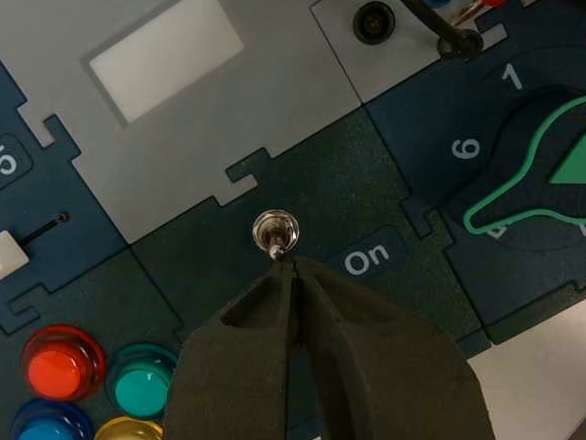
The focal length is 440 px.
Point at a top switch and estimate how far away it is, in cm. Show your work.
Position in the image: (276, 234)
Opposite edges: (259, 215), (292, 248)
Apparent span = √((292 − 259)² + (248 − 215)²) = 47 px
Real span ≈ 1.8 cm
Depth = focal length × real span / apparent span = 440 × 1.8 / 47 = 16.9 cm
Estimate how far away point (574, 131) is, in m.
0.135
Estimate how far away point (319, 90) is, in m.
0.152
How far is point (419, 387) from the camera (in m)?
0.070
